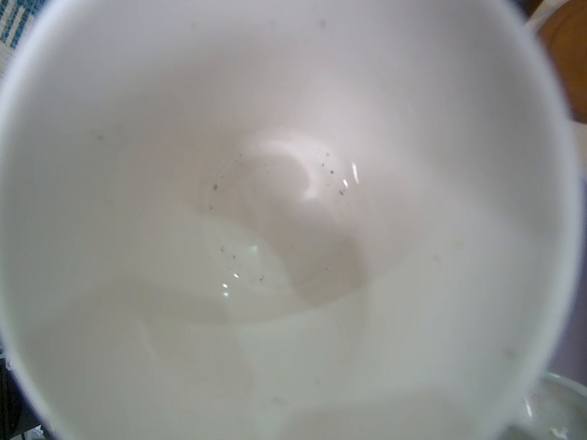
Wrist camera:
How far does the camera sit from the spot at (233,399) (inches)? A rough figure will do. 2
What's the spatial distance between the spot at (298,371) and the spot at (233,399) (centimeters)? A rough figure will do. 2
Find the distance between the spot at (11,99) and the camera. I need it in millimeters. 38
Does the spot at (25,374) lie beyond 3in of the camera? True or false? False.
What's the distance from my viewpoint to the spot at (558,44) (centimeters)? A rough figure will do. 22
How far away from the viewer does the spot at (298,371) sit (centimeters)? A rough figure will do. 7
